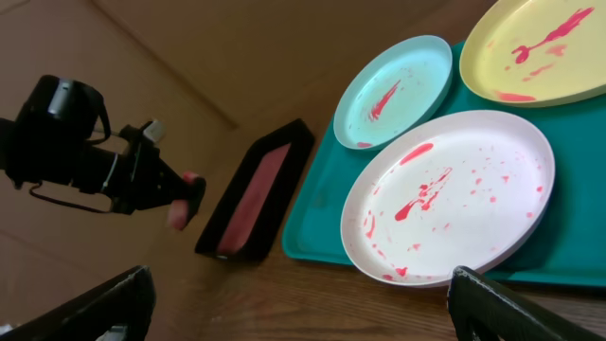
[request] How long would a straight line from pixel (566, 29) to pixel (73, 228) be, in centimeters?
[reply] 107.1cm
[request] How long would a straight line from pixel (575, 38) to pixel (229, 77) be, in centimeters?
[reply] 79.9cm
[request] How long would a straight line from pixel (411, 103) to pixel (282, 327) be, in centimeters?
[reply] 31.0cm
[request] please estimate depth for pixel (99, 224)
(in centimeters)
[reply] 87.2cm
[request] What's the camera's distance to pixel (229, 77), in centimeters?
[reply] 91.0cm
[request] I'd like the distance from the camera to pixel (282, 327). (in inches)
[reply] 13.4in
